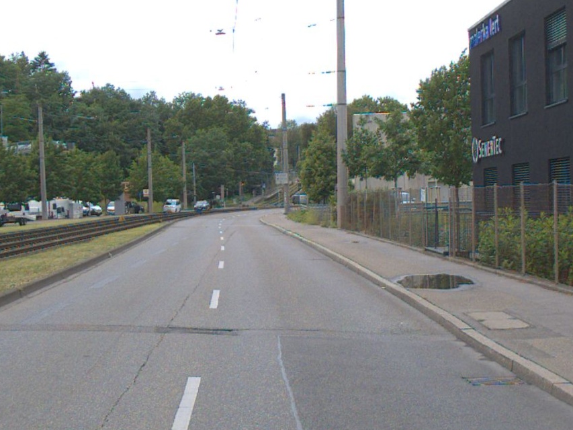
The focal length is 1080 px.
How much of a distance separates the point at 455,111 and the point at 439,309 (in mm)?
42911

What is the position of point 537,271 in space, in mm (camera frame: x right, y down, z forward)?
(4820, 1028, 21127)

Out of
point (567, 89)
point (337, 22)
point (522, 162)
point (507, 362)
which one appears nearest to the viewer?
point (507, 362)

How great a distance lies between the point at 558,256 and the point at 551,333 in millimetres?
9310

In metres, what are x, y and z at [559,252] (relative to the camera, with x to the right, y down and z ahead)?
(5.33, 0.70, 21.42)

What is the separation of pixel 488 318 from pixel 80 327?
16.7ft

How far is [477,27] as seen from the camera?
39410 millimetres

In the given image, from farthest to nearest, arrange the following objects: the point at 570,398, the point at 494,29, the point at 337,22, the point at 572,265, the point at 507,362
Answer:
1. the point at 337,22
2. the point at 494,29
3. the point at 572,265
4. the point at 507,362
5. the point at 570,398

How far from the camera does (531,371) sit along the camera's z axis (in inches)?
400

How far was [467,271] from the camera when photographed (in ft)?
72.5

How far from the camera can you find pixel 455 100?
56630 millimetres

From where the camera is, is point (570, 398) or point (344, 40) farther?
point (344, 40)

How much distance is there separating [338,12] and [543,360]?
47347 mm

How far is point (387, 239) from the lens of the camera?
118 feet

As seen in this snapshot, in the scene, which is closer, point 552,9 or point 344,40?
point 552,9

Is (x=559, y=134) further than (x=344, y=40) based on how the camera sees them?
No

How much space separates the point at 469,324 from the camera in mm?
13303

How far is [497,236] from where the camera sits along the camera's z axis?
21.5 meters

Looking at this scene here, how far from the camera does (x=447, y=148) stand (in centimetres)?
5968

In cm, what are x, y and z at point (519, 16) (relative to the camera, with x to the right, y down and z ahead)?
(720, -585, 3388)

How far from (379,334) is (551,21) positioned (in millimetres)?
20006

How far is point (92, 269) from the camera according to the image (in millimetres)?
24290

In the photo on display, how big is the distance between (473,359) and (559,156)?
20.0 metres
